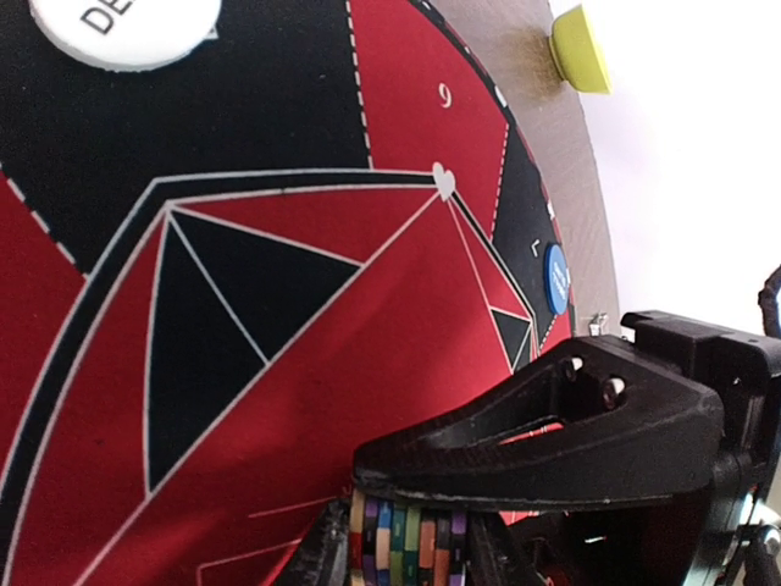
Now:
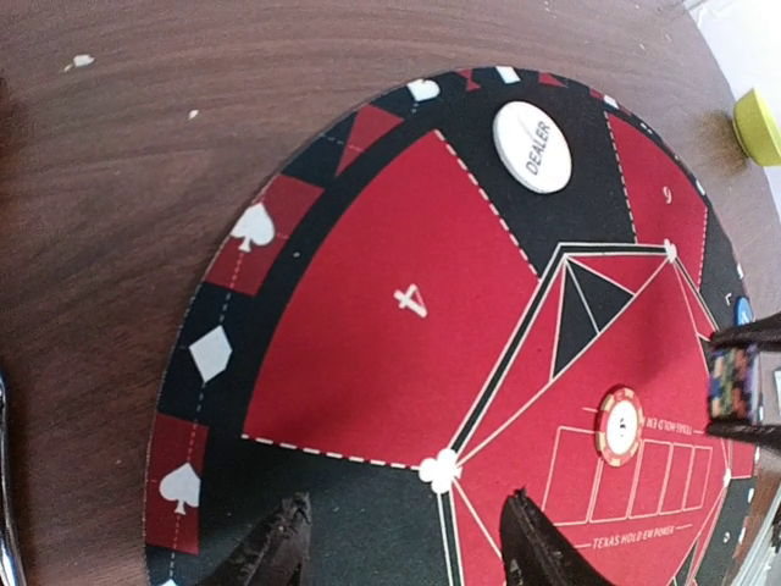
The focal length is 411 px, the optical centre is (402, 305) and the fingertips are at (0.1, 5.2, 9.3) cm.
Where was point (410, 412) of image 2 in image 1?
out of view
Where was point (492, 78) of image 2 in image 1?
out of view
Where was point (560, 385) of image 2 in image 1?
[176, 494]
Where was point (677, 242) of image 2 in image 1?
[457, 168]
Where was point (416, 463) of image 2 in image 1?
out of view
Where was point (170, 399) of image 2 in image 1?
out of view
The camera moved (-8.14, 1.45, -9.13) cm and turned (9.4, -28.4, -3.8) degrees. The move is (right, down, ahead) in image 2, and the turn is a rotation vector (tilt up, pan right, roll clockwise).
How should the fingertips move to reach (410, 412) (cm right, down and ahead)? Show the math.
Match in image 1: out of view, so can't triangulate
Depth by eye ≈ 13.7 cm
Right of the camera = (x - centre x) * depth / focal length = (410 - 402) * 13.7 / 411 = 0.3 cm
Down from the camera = (y - centre y) * depth / focal length = (412 - 305) * 13.7 / 411 = 3.6 cm
From the fingertips = (right, down, depth) - fingertips = (0.3, 3.6, 13.7) - (0.1, 5.2, 9.3) = (0.2, -1.6, 4.4) cm
Would closing now pinch that exact spot? no
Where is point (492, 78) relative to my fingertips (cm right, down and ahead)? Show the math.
Match in image 1: out of view, so can't triangulate
Depth by eye ≈ 17.8 cm
Right of the camera ≈ 4.4 cm
Down from the camera ≈ -11.1 cm
From the fingertips = (right, down, depth) - fingertips = (4.4, -11.1, 17.8) - (0.1, 5.2, 9.3) = (4.3, -16.3, 8.5) cm
Would closing now pinch that exact spot? no
